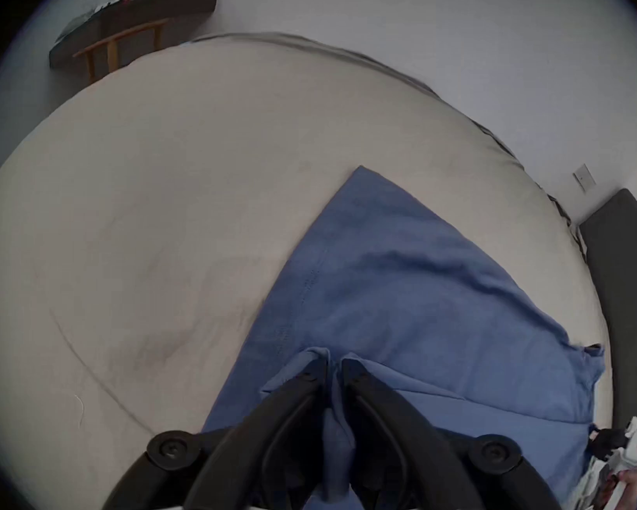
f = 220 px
**Distance from camera: which is greater, the point at (193, 148) or the point at (290, 142)?**
Between the point at (290, 142) and the point at (193, 148), the one that lies farther from the camera is the point at (290, 142).

**What's the z-distance of the point at (461, 122) from the camera?**
Along the camera's viewing axis, the point at (461, 122) is 0.544 meters out.

**What distance separates the point at (441, 109) from the camera?**
The camera's distance to the point at (441, 109) comes out to 0.528 meters.

**The point at (206, 372) further away than the point at (241, 276)? Return a boolean.**
false

**Give the depth of the point at (460, 166) relative to the camera.**
In camera coordinates, the point at (460, 166) has a depth of 0.308 meters.

**Please determine how far apart the point at (206, 372) and the point at (193, 148) are.**
The estimated distance from the point at (193, 148) to the point at (206, 372) is 0.183 meters.

**How far off is the point at (460, 166) from the point at (290, 142)?**
Between the point at (290, 142) and the point at (460, 166), the distance is 0.292 meters.

